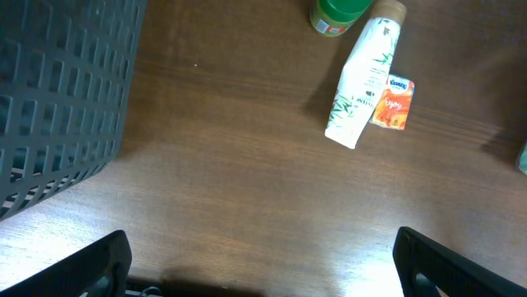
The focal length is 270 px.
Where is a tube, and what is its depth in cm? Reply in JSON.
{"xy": [368, 63], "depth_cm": 38.5}
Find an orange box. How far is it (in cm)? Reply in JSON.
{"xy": [390, 115], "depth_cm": 40.0}
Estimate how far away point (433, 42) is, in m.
0.423
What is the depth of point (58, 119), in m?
0.242
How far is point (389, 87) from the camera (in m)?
0.397
